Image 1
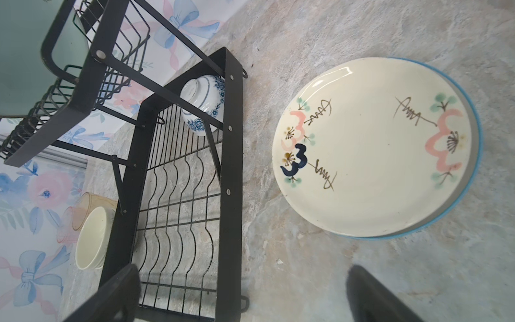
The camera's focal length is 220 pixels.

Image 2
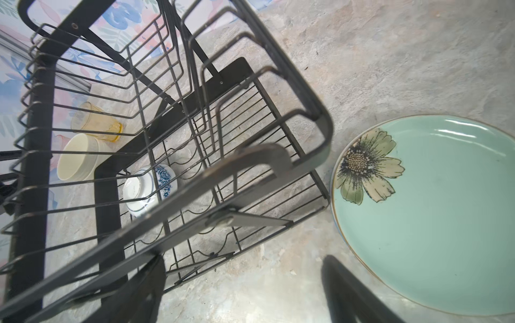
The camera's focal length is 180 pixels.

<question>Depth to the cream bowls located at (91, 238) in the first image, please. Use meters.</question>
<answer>I'd say 0.431 m.</answer>
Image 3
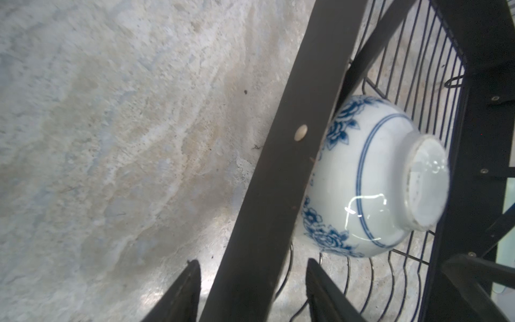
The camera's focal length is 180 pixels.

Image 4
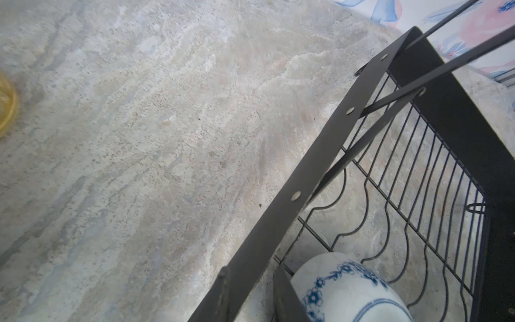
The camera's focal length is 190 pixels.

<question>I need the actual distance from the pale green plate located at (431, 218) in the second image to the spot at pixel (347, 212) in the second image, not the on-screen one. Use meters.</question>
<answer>About 0.090 m.</answer>
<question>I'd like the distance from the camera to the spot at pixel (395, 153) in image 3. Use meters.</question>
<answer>The camera is 0.089 m from the spot at pixel (395, 153) in image 3.</answer>
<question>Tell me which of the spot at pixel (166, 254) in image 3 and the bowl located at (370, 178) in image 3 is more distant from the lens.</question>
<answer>The spot at pixel (166, 254) in image 3 is the farther one.</answer>
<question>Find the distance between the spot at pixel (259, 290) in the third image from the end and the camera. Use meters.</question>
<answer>Roughly 0.281 m.</answer>
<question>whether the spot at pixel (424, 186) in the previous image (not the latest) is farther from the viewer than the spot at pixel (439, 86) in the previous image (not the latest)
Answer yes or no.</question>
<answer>no</answer>
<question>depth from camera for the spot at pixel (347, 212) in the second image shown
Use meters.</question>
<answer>Close to 0.237 m.</answer>
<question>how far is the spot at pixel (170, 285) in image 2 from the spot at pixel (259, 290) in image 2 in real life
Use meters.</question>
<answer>Straight line: 0.176 m.</answer>
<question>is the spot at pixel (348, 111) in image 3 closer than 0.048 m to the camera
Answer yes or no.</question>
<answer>no</answer>
